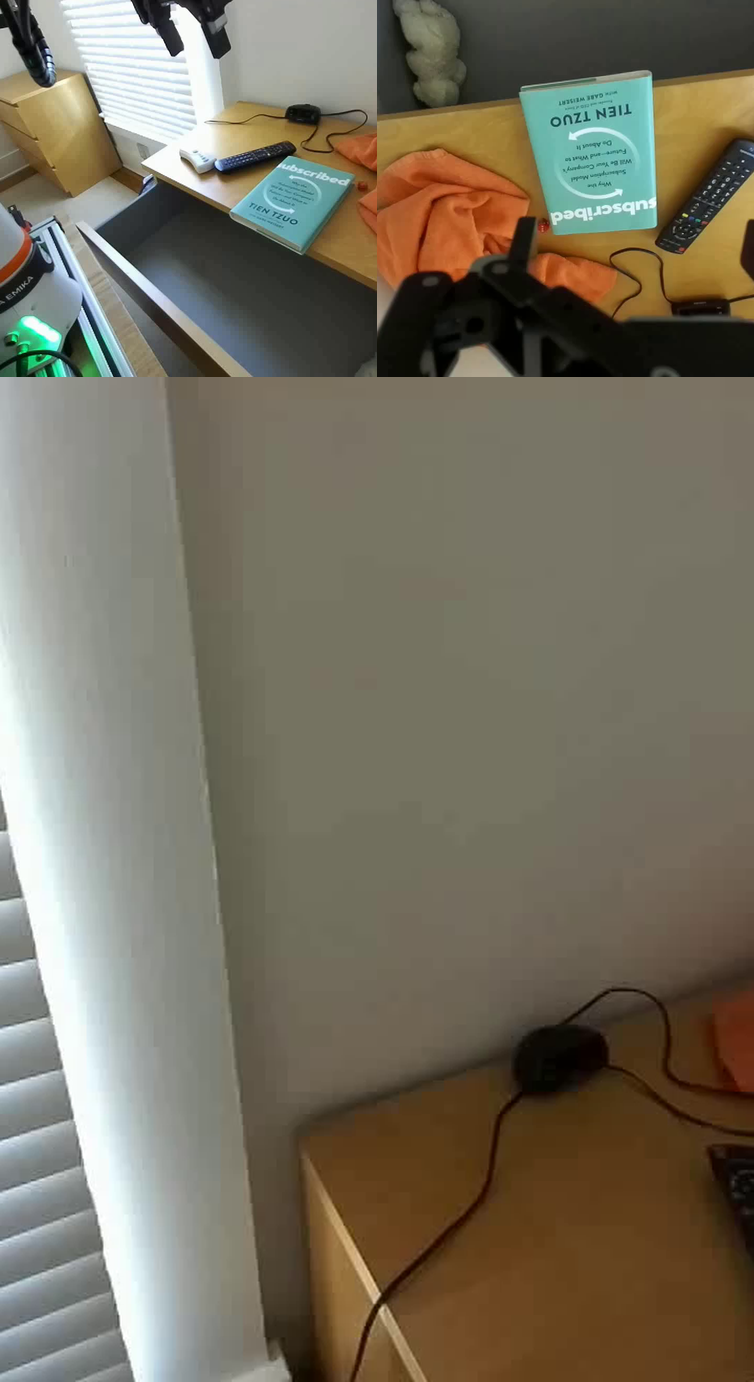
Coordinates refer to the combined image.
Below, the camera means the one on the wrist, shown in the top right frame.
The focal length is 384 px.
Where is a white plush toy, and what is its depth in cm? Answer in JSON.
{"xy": [433, 52], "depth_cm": 63.0}
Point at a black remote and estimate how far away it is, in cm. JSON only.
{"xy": [710, 196], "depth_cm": 53.0}
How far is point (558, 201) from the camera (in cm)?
55.6
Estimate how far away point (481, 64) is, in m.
0.71
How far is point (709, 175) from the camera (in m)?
0.52
